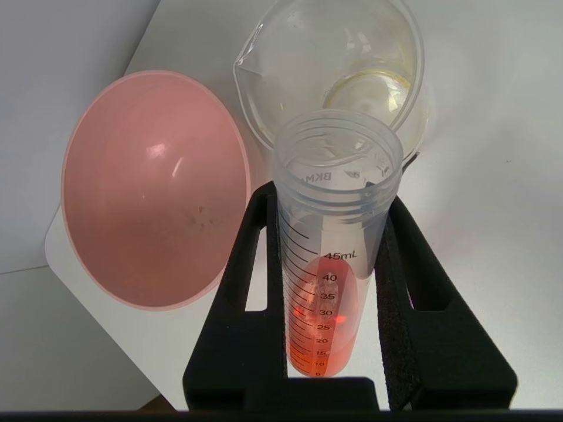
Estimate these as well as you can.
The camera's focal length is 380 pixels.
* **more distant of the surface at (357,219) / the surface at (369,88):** the surface at (369,88)
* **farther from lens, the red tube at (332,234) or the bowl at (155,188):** the bowl
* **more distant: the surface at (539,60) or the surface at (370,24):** the surface at (539,60)
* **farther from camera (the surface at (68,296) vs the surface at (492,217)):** the surface at (68,296)
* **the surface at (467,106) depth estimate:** 233 mm
